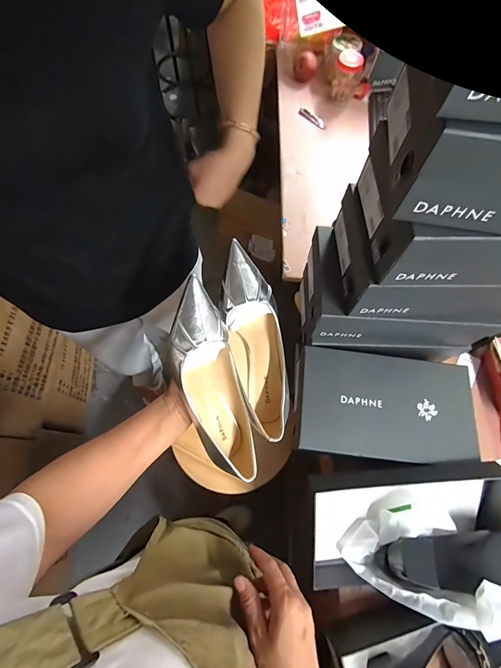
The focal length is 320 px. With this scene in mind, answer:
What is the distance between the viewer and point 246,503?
1123 millimetres

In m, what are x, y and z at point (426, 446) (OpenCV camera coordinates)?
(0.287, 0.183, 0.521)

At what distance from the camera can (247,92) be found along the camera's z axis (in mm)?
466

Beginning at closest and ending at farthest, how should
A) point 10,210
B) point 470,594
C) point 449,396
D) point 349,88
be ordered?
point 10,210 < point 470,594 < point 449,396 < point 349,88

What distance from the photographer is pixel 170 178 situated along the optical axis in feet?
1.47

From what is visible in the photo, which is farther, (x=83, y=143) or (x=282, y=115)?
(x=282, y=115)

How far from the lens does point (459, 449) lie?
519 mm

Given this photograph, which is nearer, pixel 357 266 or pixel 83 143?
pixel 83 143

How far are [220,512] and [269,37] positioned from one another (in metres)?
1.64

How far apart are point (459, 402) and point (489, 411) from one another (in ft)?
0.52

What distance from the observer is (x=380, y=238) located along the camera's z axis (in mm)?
397

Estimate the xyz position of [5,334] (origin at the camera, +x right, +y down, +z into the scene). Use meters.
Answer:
(-0.603, 0.001, 0.786)

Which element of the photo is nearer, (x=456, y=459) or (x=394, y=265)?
(x=394, y=265)

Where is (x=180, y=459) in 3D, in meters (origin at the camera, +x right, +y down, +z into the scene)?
(-0.147, 0.264, 0.674)

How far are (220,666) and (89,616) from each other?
108mm

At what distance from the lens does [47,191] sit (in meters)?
0.39

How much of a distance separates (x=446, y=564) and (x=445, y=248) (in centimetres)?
44.6

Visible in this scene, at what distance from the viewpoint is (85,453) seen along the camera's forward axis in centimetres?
36.5

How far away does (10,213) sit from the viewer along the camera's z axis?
15.29 inches

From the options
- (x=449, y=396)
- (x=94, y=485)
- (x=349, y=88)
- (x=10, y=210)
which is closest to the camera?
(x=94, y=485)

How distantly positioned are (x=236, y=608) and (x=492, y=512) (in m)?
0.43

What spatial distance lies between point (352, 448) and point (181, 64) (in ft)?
8.19

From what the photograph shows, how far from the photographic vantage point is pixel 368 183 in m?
0.43
